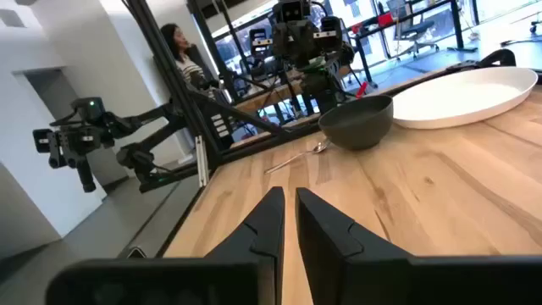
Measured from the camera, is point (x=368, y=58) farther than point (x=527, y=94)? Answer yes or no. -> yes
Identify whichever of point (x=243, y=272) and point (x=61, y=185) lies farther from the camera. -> point (x=61, y=185)
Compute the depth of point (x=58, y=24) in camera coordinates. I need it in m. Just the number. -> 3.93
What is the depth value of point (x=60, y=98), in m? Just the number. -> 4.15
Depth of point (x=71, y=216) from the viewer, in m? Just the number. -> 3.53
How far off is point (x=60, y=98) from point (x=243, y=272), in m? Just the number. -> 5.26
